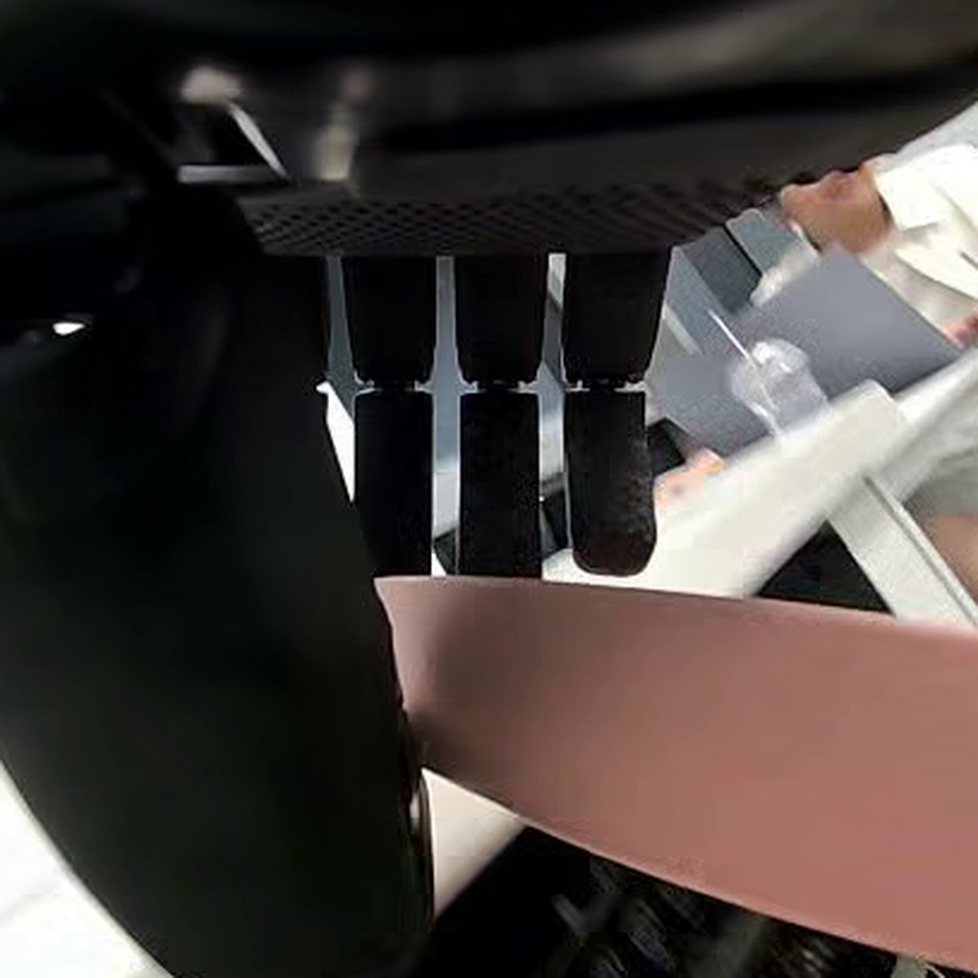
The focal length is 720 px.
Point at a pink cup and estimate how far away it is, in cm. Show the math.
Position in the image: (820, 720)
Opposite edges: (774, 914), (816, 607)
Size in pixels = √((816 − 774)² + (914 − 607)²) = 310 px
True size ≈ 2.8 cm
Distance from the camera = focal length × true size ÷ size in pixels = 720 × 2.8 ÷ 310 = 6.5 cm
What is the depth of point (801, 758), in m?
0.067
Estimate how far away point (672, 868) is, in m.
0.072
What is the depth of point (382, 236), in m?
0.077
